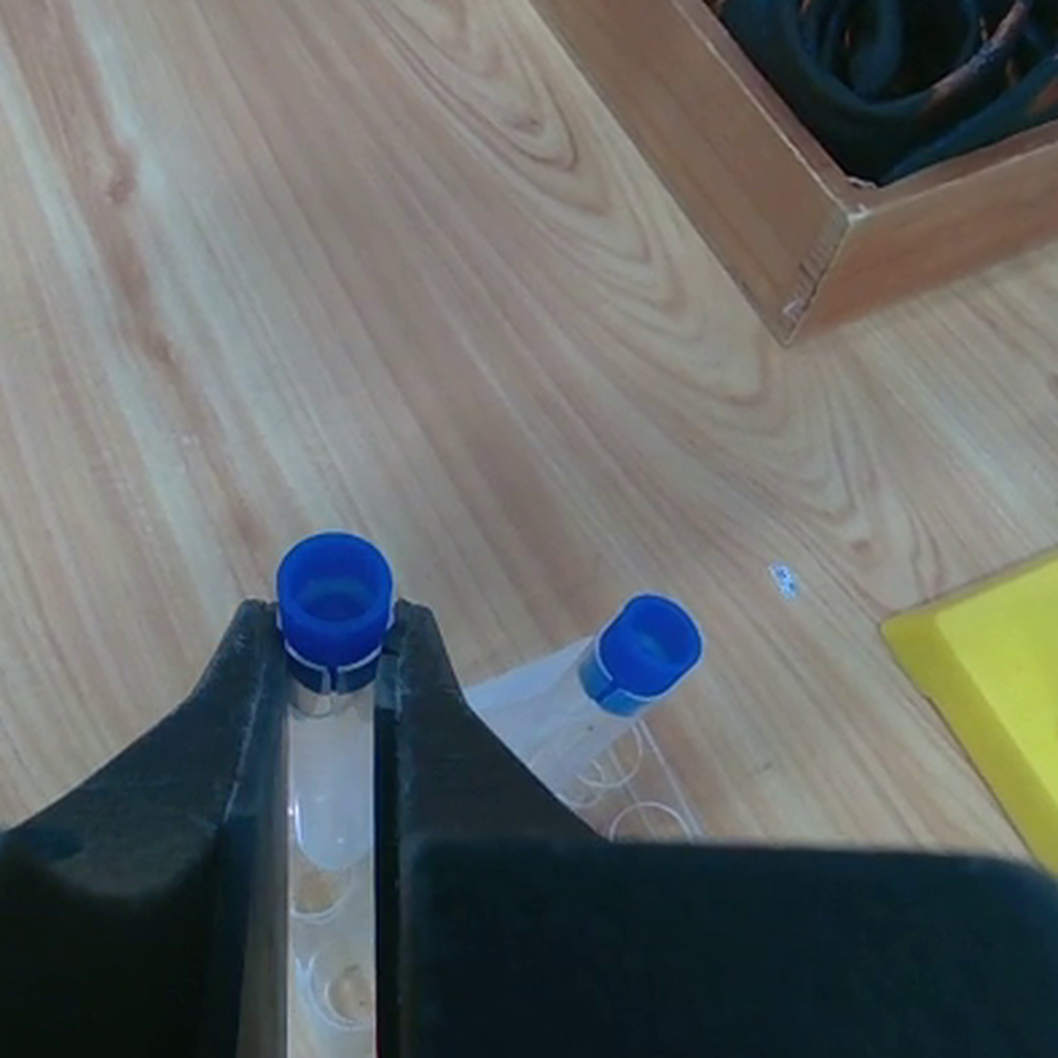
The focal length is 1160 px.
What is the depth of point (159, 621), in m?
0.255
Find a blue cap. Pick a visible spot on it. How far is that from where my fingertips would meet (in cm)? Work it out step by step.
Where the fingertips would meet: at (345, 637), depth ≈ 14.9 cm
Blue cap: at (334, 578), depth ≈ 12.6 cm
Forward = object depth − fingertip depth = 12.6 − 14.9 = -2.3 cm
Right of the fingertips ≈ 0.0 cm
Down from the fingertips ≈ -0.9 cm
Straight-line distance = √(forward² + right² + down²) = √((-2.3)² + 0.0² + (-0.9)²) = 2.5 cm
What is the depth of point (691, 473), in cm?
27.4
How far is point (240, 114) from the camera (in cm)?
32.7
